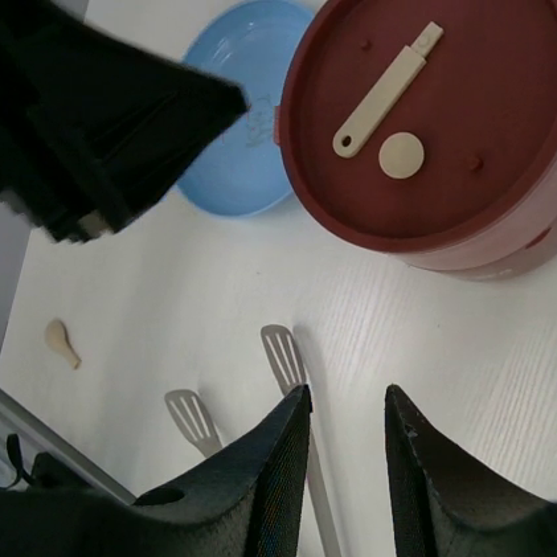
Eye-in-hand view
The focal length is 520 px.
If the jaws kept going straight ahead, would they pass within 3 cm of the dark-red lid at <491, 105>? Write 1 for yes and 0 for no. 0
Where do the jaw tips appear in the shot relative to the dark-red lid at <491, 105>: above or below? Below.
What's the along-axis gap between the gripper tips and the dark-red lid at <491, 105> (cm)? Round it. 14 cm.
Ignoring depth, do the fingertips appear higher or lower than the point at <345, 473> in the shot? Higher.
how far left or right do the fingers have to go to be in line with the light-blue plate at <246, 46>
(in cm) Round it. 10 cm to the left.
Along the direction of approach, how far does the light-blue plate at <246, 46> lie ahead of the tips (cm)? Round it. 43 cm.
